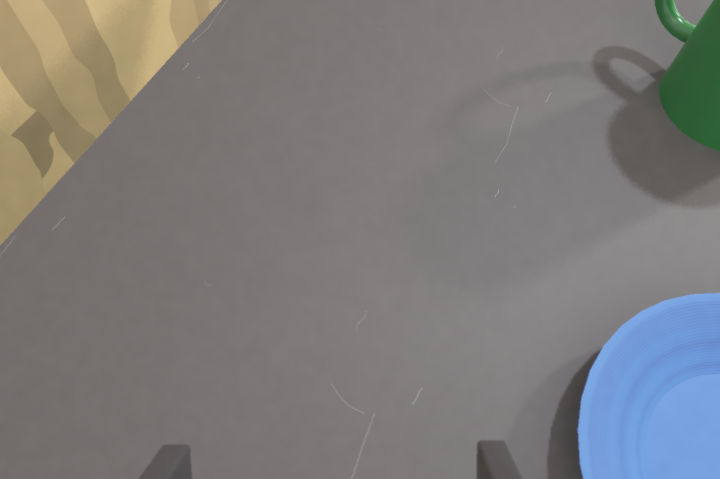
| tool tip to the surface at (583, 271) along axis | 15.1 centimeters |
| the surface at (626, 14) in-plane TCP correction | 17.3 centimeters right and 16.4 centimeters up |
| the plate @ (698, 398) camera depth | 25.5 centimeters |
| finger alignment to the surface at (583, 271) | 11.3 centimeters right and 1.8 centimeters up |
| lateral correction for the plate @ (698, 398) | right |
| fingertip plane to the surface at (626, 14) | 26.4 centimeters |
